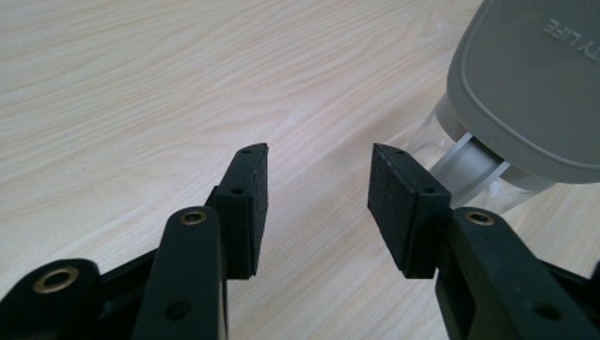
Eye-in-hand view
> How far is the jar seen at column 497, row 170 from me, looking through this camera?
0.134 meters
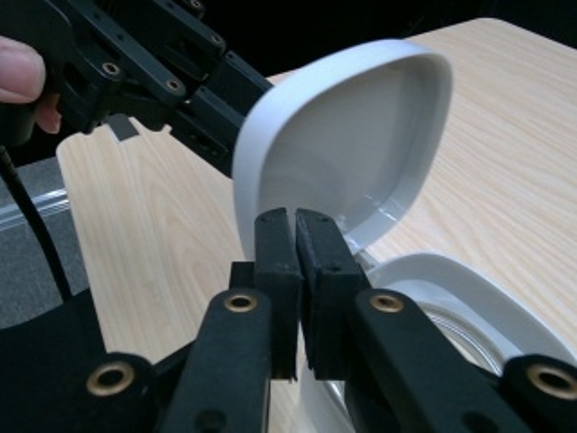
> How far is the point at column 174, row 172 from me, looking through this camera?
0.336 meters
